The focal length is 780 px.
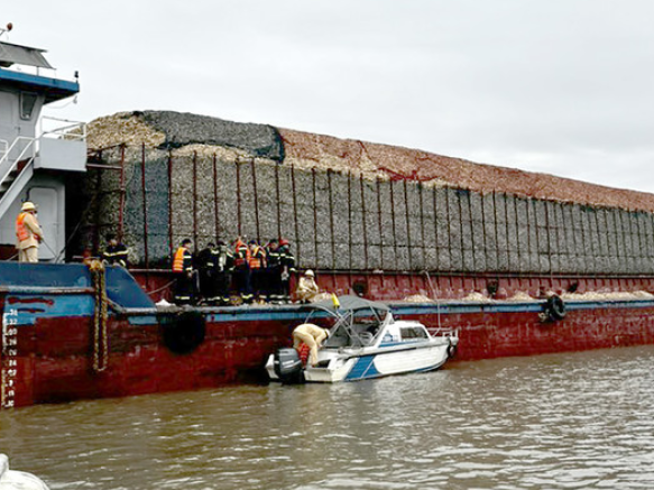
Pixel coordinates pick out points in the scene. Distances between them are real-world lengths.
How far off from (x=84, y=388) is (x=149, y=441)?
13.7 feet

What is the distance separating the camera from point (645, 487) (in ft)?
26.0

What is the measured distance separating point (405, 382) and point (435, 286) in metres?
8.57

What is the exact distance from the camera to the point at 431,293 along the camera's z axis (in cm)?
2471

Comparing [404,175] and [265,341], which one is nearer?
[265,341]

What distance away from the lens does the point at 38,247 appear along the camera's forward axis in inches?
632

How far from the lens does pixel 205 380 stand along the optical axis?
15896 mm

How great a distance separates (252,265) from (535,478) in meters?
11.1

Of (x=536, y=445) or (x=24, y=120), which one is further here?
(x=24, y=120)

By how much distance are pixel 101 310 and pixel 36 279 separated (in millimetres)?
1255

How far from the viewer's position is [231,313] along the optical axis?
16.4m

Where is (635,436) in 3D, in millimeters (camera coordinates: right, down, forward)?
(4157, 2585, 10553)

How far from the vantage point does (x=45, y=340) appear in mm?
13485

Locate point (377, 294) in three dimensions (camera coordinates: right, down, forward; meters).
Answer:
(1.47, 1.44, 22.71)

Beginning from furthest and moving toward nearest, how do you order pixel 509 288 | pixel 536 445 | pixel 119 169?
1. pixel 509 288
2. pixel 119 169
3. pixel 536 445

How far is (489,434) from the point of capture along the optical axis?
10.7 meters

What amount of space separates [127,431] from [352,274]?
12.0 m

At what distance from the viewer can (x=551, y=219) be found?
30775mm

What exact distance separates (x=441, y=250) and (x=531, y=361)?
5035mm

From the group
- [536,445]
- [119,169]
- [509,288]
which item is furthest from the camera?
[509,288]

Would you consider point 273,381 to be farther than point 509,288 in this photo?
No

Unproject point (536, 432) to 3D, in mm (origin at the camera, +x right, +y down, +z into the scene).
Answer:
(2913, 2602, 10863)

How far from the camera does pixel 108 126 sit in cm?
2045
